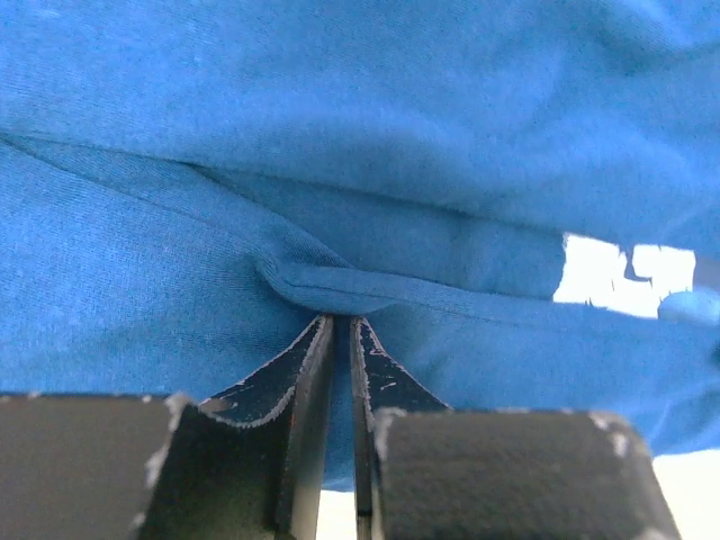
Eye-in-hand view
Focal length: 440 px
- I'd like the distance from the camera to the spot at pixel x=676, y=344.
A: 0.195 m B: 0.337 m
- A
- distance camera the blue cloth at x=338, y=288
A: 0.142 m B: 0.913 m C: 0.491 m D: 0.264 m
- A
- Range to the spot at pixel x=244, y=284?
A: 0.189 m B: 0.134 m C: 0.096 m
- B
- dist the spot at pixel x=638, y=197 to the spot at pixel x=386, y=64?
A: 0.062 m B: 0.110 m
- B
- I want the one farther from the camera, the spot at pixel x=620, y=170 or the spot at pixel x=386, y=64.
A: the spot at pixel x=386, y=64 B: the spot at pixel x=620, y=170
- B
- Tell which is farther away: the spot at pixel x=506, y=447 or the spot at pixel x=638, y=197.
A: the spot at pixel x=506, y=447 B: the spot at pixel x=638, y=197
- B
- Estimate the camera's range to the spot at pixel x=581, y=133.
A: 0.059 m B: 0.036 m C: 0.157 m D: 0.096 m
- C
